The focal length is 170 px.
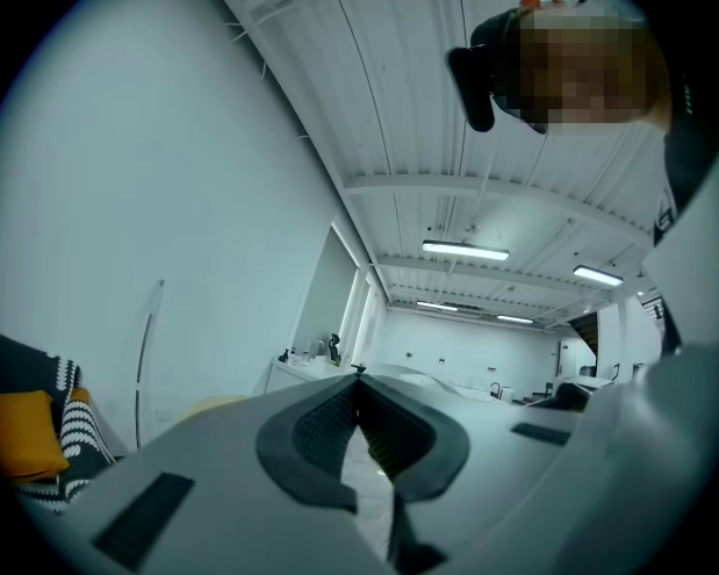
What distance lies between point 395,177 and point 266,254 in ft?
4.825

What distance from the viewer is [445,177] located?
1.479 metres

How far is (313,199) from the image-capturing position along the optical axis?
1.611 m

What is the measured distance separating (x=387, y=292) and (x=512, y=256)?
2.940 metres

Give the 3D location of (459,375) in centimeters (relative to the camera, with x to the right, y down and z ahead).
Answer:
(279.6, 246.0, 419.8)

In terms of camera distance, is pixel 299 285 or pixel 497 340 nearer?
pixel 299 285

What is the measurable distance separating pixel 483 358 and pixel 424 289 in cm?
269.4

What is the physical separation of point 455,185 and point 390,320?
163.29 inches

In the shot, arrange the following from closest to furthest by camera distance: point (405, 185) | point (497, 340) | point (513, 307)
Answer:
point (405, 185) → point (513, 307) → point (497, 340)

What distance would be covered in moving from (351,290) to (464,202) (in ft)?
7.515

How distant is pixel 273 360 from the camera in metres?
1.339

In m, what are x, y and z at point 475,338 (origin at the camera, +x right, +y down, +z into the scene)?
(3.334, 1.456, 4.387)

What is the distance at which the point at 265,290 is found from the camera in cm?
123.6

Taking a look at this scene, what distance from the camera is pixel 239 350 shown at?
104.2 cm

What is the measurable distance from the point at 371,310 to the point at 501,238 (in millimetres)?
3013

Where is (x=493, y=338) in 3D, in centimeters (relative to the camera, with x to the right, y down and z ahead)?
(386.9, 146.6, 425.1)

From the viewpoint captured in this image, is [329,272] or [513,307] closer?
[329,272]

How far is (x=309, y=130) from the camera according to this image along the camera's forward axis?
118.3 cm

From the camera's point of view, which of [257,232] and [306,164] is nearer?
[257,232]

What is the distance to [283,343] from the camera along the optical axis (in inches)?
58.23

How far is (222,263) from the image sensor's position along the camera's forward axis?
887 millimetres

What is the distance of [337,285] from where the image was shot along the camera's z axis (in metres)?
2.687

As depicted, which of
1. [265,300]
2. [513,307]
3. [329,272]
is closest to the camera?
[265,300]
